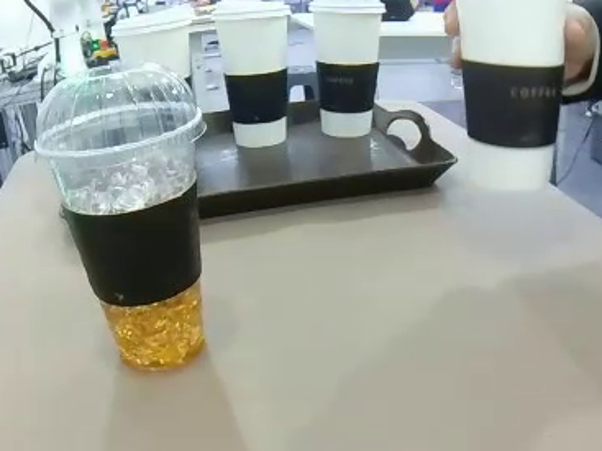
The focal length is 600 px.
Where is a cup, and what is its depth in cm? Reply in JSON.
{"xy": [253, 25], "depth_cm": 59.5}
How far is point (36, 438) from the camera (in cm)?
31.3
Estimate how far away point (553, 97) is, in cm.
32.1
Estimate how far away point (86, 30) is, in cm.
221.0
